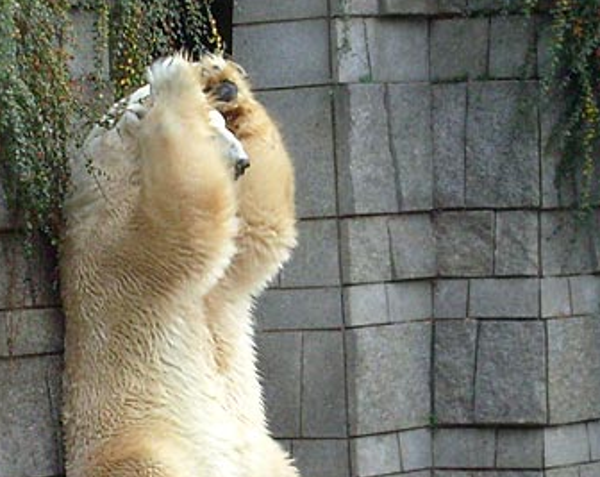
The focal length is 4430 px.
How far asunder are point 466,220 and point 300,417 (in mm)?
842

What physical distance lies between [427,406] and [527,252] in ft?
1.85

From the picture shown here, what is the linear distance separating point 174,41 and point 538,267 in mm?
1535

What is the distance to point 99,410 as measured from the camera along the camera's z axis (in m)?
11.1

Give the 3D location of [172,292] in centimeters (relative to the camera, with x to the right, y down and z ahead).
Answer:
(-32, 13, 1109)

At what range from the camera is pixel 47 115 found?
11.0 meters

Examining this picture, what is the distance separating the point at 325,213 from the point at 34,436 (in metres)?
1.77

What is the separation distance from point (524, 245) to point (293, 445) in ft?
3.02

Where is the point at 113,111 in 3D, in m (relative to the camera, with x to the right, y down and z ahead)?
(-0.47, -0.32, 11.17)

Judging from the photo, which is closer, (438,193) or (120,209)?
(120,209)

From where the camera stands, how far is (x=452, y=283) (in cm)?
1322

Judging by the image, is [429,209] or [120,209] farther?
[429,209]

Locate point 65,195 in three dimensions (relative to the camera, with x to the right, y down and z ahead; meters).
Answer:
(-0.60, -0.11, 11.29)

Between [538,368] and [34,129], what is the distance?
8.33 ft

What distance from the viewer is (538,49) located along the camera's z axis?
13.1 metres

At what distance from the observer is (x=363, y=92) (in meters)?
12.8

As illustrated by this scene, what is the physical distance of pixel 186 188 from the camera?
35.3ft

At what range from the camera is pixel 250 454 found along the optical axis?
11227 mm

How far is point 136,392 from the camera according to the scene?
11054 millimetres

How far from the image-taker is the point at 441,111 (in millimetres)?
13247
